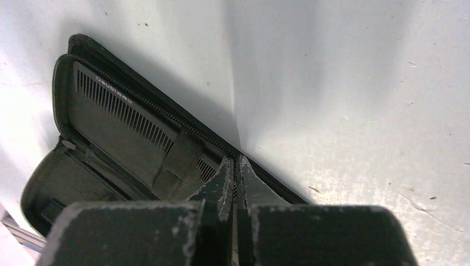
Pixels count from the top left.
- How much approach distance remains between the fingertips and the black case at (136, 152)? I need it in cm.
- Around 2.6 centimeters to go.
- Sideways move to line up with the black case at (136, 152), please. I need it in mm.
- 79 millimeters left, more or less.
